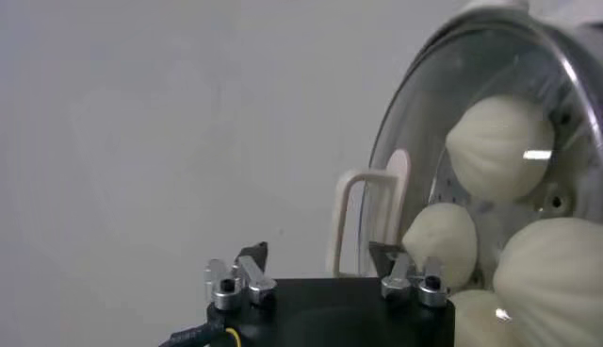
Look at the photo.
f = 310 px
When the spot at [465, 157] and the spot at [123, 165] are compared by distance to the camera, the closer is the spot at [465, 157].
Depth-wise, of the spot at [416, 303] and the spot at [253, 116], the nearer is the spot at [416, 303].
The range offset of the spot at [110, 247] beyond the spot at [487, 257] is 26 centimeters.
The distance between the camera and the spot at [96, 142] comes out to 51 centimeters.
